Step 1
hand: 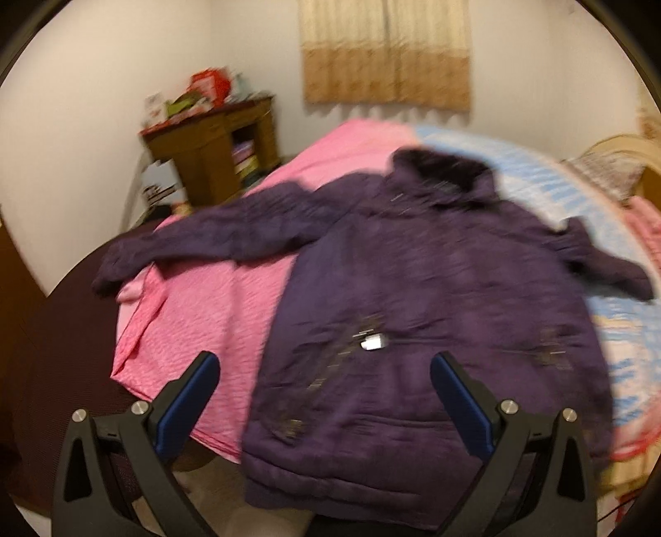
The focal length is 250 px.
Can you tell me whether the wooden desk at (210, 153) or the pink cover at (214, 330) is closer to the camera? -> The pink cover.
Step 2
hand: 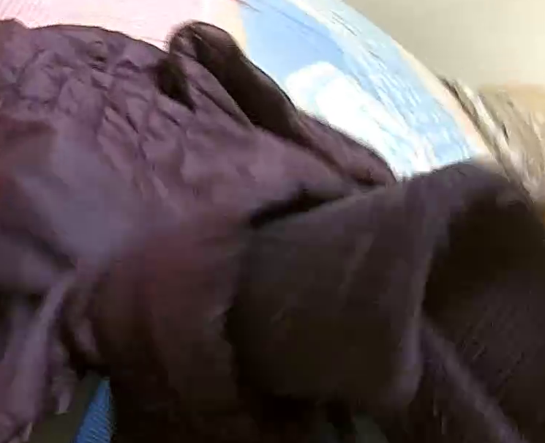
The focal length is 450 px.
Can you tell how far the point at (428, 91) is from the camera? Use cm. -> I'd estimate 125.4 centimetres.
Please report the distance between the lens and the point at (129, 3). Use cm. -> The point at (129, 3) sits about 41.6 centimetres away.
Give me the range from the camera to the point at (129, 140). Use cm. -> 22.5 centimetres from the camera.
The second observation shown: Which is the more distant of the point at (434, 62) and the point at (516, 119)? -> It would be the point at (434, 62).
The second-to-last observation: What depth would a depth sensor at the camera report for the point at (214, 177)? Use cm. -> It's roughly 142.5 centimetres from the lens.
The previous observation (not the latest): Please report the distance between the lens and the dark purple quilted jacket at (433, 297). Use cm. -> Its depth is about 23.6 centimetres.
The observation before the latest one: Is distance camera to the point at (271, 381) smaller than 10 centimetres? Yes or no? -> no
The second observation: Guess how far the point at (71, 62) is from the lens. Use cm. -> Roughly 23.5 centimetres from the viewpoint.
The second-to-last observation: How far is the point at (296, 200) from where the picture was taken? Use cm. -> Roughly 35.7 centimetres from the viewpoint.
